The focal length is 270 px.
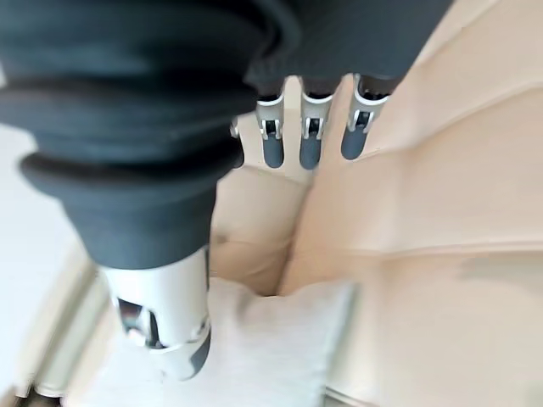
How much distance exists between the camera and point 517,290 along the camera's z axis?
9.64 inches

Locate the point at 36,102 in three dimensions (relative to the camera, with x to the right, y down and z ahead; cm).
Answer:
(-3.6, -1.9, 4.3)

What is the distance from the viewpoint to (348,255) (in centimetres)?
44.0

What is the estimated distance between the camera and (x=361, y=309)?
0.378 metres

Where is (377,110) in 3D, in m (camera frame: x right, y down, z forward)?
(0.060, -0.054, 0.136)

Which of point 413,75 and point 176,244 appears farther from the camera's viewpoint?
point 413,75

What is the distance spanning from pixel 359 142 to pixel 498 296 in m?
0.228

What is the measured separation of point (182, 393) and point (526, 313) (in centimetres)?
38.0

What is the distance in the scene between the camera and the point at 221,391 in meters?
0.332

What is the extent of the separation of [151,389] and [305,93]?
0.411 meters

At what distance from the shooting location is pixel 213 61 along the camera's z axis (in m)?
0.049

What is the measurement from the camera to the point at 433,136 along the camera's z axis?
402 mm

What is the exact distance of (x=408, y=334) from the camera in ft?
1.030

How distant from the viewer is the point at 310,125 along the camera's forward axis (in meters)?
0.156

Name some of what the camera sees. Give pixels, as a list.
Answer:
- pale cushion [255, 348]

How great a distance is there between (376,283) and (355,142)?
27.6 cm

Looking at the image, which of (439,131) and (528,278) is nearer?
(528,278)

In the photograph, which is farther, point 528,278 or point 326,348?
point 326,348
